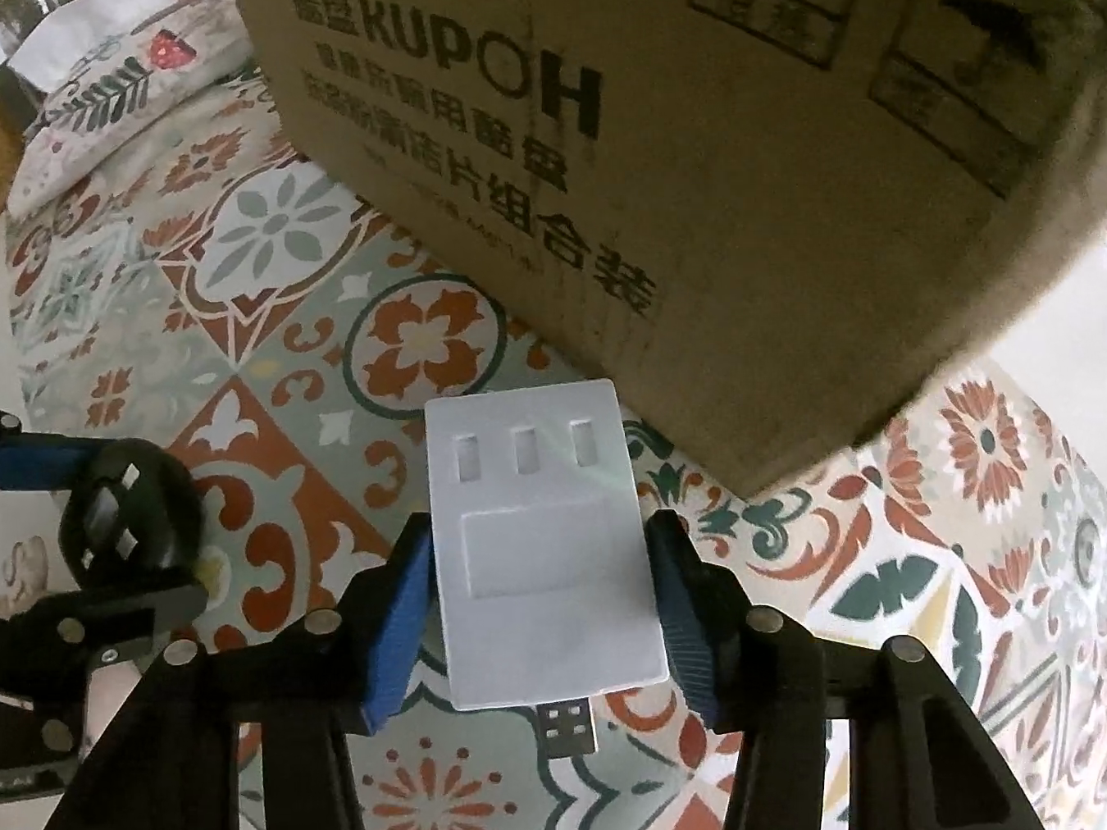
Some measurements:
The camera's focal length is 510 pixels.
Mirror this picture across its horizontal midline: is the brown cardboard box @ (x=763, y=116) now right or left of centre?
right
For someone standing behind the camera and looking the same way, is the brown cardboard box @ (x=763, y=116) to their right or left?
right
